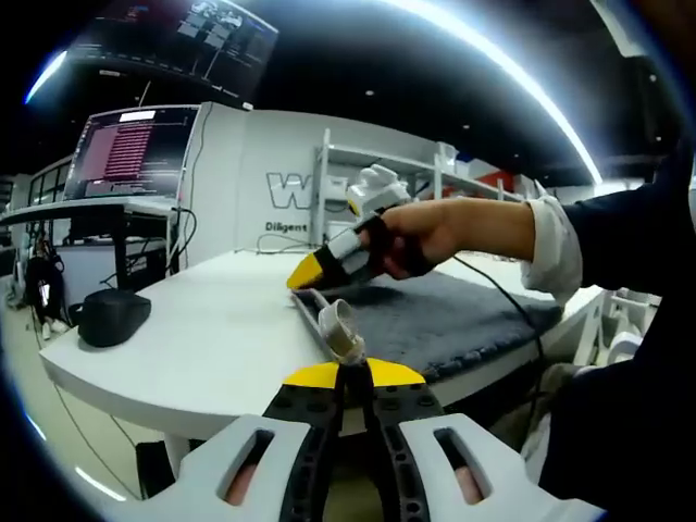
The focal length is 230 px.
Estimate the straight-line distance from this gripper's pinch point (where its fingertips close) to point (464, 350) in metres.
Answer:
0.084

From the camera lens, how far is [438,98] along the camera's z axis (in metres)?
2.312

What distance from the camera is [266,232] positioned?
9.047ft

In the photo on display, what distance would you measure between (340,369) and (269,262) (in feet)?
1.960

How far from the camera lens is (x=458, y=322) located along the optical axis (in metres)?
0.196

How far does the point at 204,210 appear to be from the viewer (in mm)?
2271

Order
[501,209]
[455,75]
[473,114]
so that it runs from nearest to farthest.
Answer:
[501,209]
[455,75]
[473,114]

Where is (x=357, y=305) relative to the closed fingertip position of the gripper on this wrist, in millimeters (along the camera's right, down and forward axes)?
(9, 0, 128)

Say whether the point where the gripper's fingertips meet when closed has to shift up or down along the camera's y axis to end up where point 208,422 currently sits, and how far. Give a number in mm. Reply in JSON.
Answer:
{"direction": "down", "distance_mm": 31}

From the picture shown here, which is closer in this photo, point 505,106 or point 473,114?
point 505,106

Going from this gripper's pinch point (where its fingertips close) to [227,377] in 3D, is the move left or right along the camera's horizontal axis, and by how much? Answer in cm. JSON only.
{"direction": "left", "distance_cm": 7.3}

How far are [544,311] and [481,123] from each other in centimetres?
366.6

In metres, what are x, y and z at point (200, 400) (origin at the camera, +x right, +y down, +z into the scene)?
(-0.080, 0.075, 0.085)

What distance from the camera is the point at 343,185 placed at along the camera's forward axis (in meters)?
2.536

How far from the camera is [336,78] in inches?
83.34

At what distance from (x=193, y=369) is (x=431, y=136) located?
162.00 inches

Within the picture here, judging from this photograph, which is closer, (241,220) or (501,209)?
(501,209)

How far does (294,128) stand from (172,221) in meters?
1.975

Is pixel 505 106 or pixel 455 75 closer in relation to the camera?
pixel 455 75

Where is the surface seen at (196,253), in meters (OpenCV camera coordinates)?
(-1.836, -0.065, 2.288)

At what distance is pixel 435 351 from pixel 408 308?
4.05 inches

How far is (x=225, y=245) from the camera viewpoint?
245.7 cm

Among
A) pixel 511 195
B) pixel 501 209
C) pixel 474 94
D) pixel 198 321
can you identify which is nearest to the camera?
pixel 198 321

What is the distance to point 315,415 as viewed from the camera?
0.064m

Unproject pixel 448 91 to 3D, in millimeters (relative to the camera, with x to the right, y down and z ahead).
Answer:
(1211, -2094, 2141)

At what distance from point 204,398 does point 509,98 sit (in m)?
3.518

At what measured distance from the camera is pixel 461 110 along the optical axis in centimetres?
245.9
